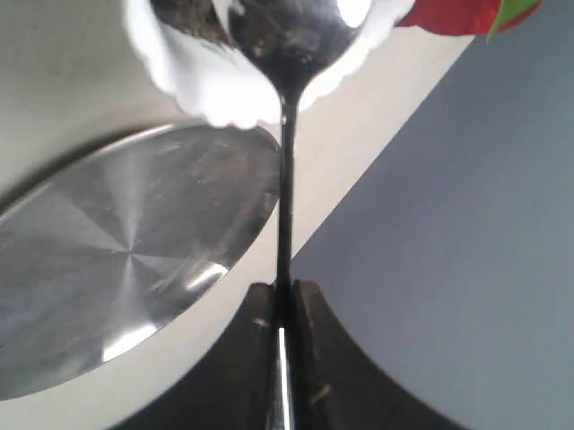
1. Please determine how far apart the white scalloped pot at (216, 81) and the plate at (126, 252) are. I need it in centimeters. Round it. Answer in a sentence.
The plate at (126, 252) lies at a distance from the white scalloped pot at (216, 81) of about 21 centimeters.
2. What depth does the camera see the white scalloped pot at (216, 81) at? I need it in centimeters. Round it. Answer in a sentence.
The white scalloped pot at (216, 81) is at a depth of 13 centimeters.
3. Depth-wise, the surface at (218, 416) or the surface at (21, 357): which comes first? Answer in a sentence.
Looking at the surface at (218, 416) and the surface at (21, 357), what sits nearer the lens is the surface at (218, 416).
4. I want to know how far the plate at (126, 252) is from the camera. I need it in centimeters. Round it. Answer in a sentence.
As far as I can tell, the plate at (126, 252) is 31 centimeters from the camera.
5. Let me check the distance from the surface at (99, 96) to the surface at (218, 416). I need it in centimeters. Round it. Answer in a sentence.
The distance separating the surface at (99, 96) and the surface at (218, 416) is roughly 18 centimeters.
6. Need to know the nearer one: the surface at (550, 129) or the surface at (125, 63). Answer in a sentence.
Weighing the surface at (550, 129) against the surface at (125, 63) for camera distance, the nearer is the surface at (125, 63).
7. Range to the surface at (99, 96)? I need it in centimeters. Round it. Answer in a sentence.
The distance from the camera to the surface at (99, 96) comes out to 20 centimeters.
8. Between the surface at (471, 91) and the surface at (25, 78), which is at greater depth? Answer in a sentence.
When the surface at (471, 91) and the surface at (25, 78) are compared by camera distance, the farther is the surface at (471, 91).
